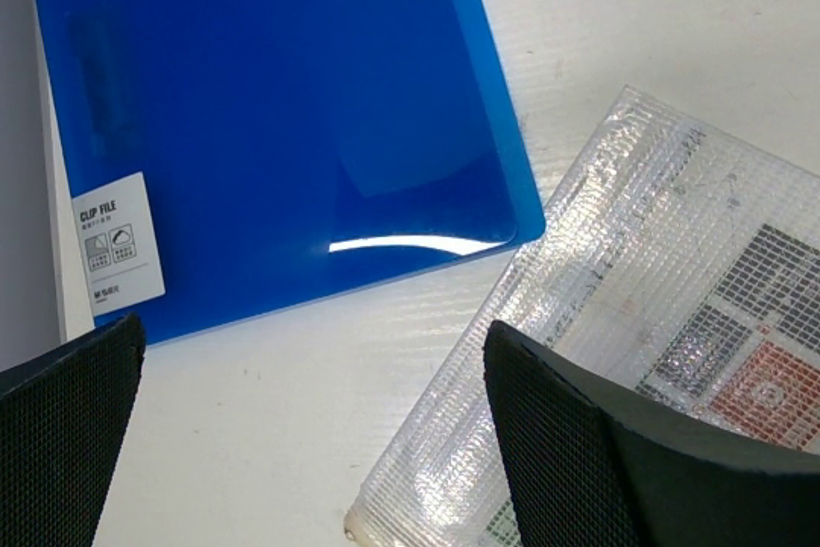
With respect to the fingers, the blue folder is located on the left.
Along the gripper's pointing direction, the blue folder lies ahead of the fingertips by 18 cm.
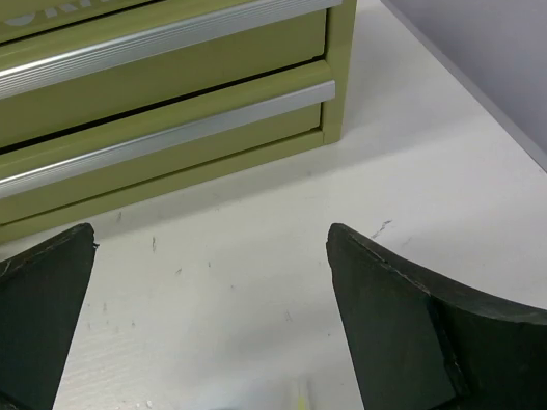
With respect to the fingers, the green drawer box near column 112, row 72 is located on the left.
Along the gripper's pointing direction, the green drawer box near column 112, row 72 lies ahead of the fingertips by 10 cm.
